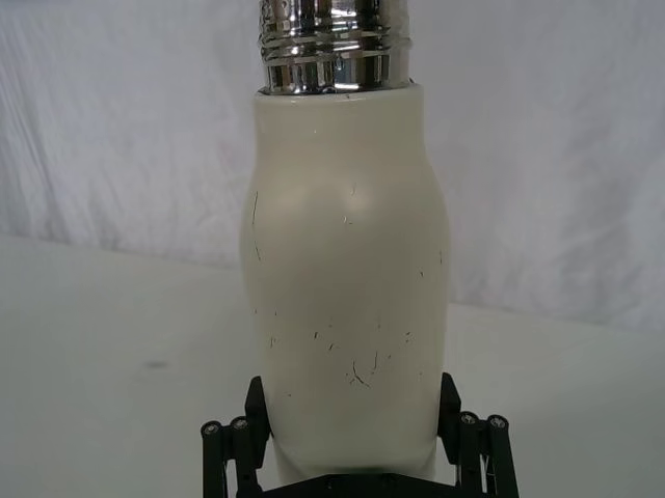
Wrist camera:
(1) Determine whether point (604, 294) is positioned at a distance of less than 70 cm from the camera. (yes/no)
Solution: Yes
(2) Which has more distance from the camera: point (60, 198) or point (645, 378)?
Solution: point (60, 198)
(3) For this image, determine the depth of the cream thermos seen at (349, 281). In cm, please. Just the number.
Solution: 11.5
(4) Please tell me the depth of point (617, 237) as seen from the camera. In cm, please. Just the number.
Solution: 39.8
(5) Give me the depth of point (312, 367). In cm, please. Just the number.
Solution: 12.9
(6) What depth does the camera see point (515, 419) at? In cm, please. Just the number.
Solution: 26.7
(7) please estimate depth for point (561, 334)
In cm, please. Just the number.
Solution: 35.0
